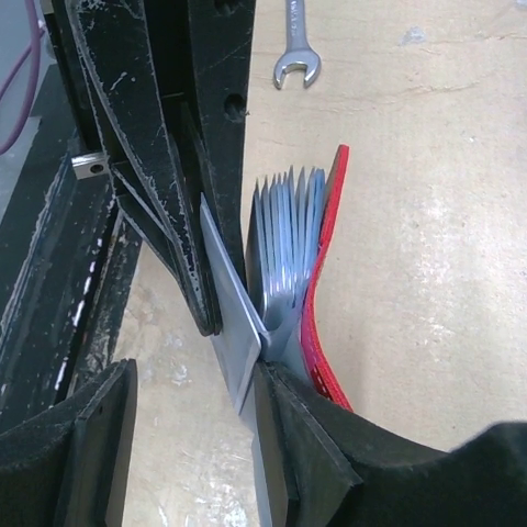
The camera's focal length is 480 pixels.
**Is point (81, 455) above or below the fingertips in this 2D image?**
below

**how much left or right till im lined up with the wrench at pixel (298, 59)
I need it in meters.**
right 0.079

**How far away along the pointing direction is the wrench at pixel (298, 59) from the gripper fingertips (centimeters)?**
28.7

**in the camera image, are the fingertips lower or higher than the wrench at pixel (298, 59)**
lower

